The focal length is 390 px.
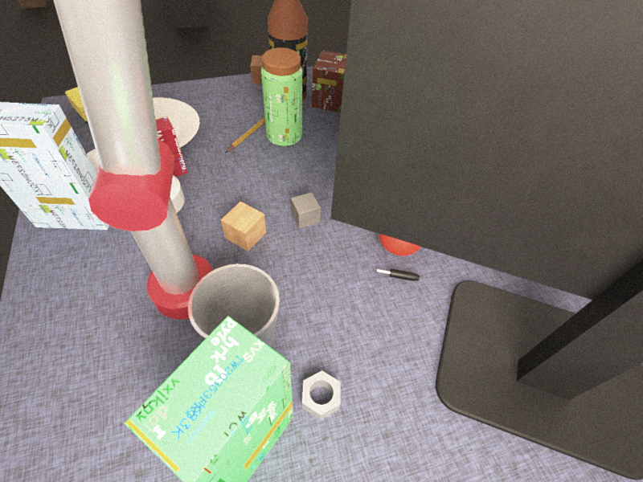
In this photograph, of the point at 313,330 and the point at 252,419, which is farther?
the point at 313,330

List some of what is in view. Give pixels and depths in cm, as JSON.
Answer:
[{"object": "block", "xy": [243, 226], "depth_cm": 50.3}, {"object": "cup", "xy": [235, 300], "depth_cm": 42.7}, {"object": "plug", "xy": [401, 274], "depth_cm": 50.5}, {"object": "cube", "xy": [305, 210], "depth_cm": 53.5}]

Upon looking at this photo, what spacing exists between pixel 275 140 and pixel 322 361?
1.239ft

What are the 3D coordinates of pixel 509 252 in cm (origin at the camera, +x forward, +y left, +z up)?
(32.4, -15.7, -1.0)

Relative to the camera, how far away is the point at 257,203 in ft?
1.909

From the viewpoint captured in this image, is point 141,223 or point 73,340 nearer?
point 141,223

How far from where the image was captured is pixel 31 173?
0.457m

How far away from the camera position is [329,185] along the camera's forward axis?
2.005 feet

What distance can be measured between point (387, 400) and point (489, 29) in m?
0.354

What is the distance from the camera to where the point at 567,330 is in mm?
354

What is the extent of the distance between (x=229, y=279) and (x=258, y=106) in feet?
1.446

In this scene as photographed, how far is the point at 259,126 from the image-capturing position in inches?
27.00

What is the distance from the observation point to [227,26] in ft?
7.485

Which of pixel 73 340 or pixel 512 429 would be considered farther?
pixel 73 340

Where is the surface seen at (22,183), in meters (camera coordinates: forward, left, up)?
(0.470, 0.360, 0.069)

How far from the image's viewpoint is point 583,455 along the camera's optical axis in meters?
0.385

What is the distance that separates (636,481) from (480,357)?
17.6cm

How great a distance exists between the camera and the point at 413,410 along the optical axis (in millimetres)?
414
